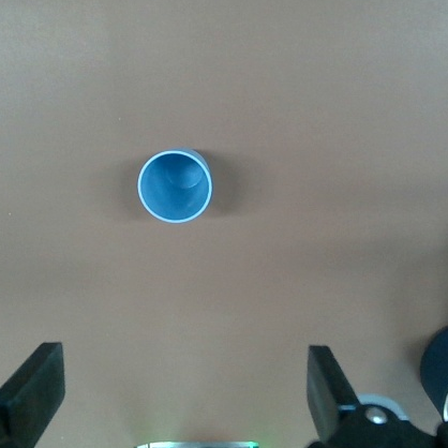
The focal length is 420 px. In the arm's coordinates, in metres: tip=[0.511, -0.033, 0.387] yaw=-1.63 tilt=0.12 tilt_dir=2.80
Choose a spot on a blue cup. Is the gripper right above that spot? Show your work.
Blue cup: pixel (175, 180)
Where the gripper would land: (215, 181)
Error right in the picture ≈ -0.053 m
Error up in the picture ≈ 0.002 m
Picture right, in the arm's axes = (cos(yaw), sin(yaw)) = (cos(-1.63), sin(-1.63)) = (-0.059, -0.998)
Picture up, in the arm's axes = (-sin(yaw), cos(yaw)) = (0.998, -0.059)
Move = error right · picture right + error up · picture up = -0.053 · (-0.059, -0.998) + 0.002 · (0.998, -0.059) = (0.005, 0.053) m
Target = tip + move = (0.511, -0.033) + (0.005, 0.053) = (0.516, 0.020) m
Length of the move = √(0.005² + 0.053²) = 0.053 m
Lined up (within 0.02 m)? 0.053 ≥ 0.02, so no
